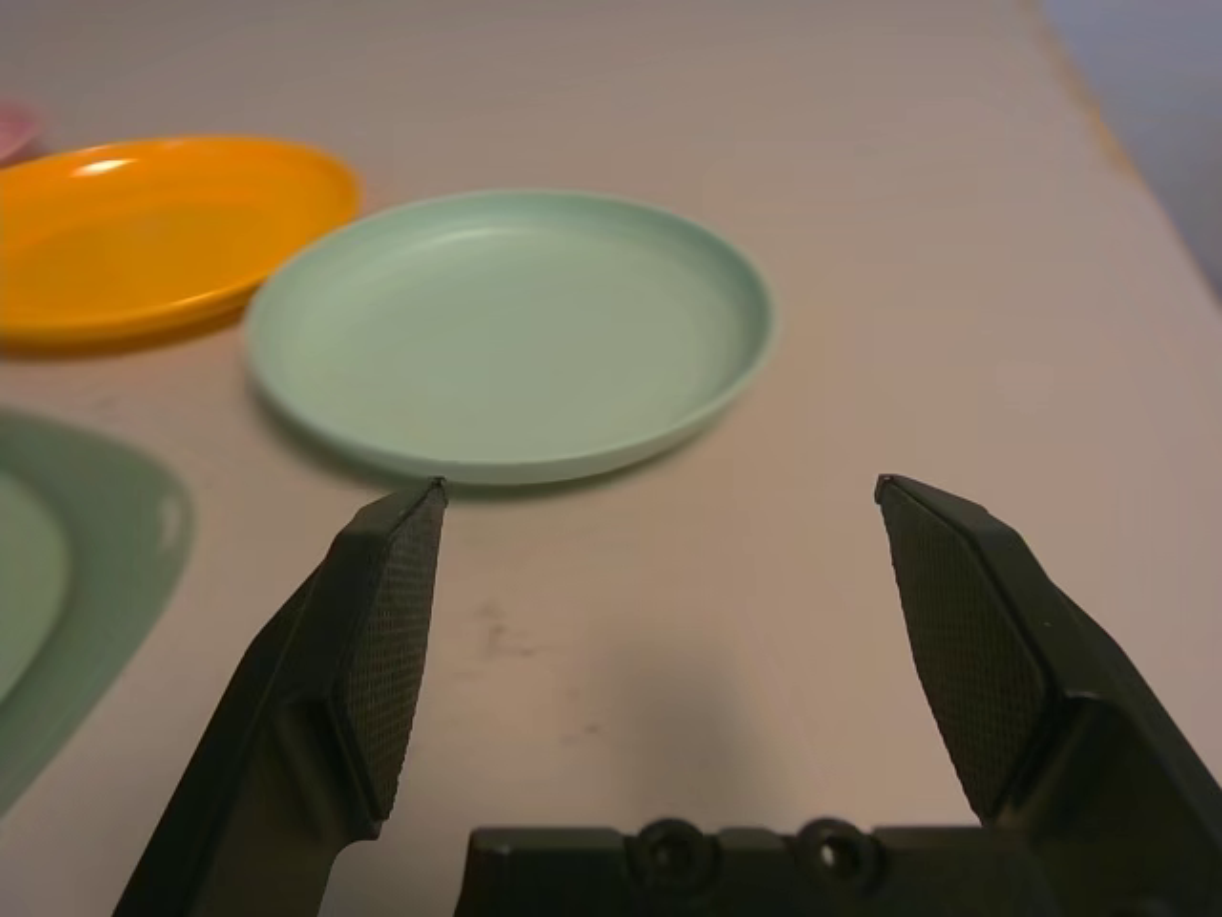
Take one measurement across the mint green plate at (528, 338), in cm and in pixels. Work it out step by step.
Actual size ~ 18.1 cm
Edges: (247, 338), (772, 338)
Size in the image = 772 - 247 = 525 px
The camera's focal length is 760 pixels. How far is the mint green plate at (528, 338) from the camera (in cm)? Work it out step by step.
Distance from the camera = focal length * actual size / size in the image = 760 * 18.1 / 525 = 26.2 cm
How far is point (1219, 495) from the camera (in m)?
0.241
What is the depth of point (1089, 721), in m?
0.073
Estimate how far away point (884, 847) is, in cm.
5.9
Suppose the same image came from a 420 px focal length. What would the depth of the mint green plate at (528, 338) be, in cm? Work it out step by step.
Distance from the camera = focal length * actual size / size in the image = 420 * 18.1 / 525 = 14.5 cm
